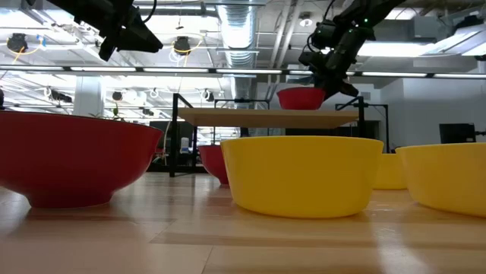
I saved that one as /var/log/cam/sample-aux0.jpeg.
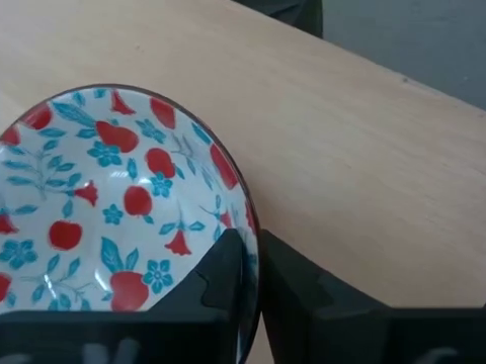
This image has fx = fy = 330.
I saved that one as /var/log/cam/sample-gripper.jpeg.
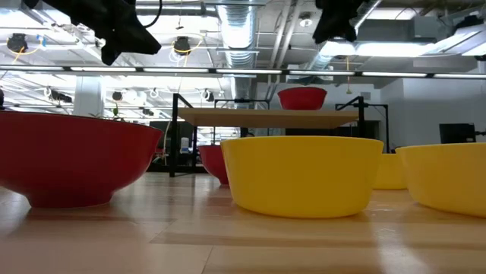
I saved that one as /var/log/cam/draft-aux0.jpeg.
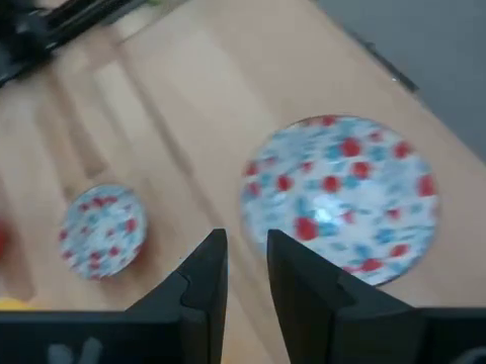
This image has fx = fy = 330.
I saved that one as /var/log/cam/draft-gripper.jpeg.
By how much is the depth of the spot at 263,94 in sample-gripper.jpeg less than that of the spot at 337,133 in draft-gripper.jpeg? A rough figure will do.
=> 90 millimetres
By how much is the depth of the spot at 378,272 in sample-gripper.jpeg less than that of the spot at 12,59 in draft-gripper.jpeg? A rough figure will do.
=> 430 millimetres
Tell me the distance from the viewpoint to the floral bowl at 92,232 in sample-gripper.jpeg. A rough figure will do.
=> 133 millimetres
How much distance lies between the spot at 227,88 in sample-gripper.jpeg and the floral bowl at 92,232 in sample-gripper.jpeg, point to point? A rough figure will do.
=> 89 millimetres
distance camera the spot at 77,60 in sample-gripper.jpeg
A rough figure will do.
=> 179 millimetres
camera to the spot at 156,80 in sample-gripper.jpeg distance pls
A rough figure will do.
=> 164 millimetres
